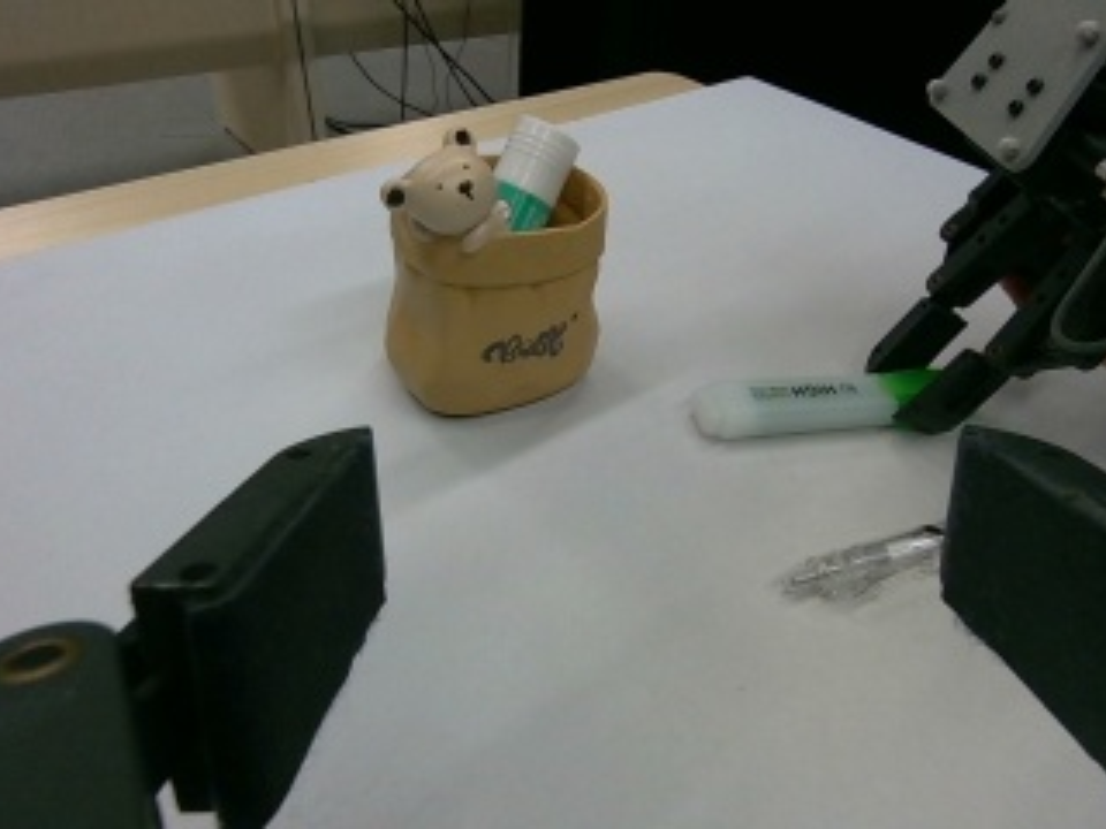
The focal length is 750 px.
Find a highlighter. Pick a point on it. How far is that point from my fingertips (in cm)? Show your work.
Where the fingertips would meet: pixel (668, 464), depth ≈ 11.4 cm
Highlighter: pixel (800, 405), depth ≈ 29.3 cm
Ahead = object depth - fingertip depth = 29.3 - 11.4 = 17.9 cm
Right of the fingertips ≈ 6.7 cm
Down from the fingertips ≈ -1.1 cm
Distance = √(ahead² + right² + down²) = √(17.9² + 6.7² + (-1.1)²) = 19.1 cm
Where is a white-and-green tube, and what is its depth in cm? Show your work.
Location: (533, 170)
Edges: (498, 159), (563, 191)
Span in the image = √((563 - 498)² + (191 - 159)²) = 72 px
True span ≈ 2.6 cm
Depth = focal length × true span / span in the image = 750 × 2.6 / 72 = 27.1 cm
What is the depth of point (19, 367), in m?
0.29
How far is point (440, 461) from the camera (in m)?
0.27
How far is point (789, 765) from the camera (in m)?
0.20
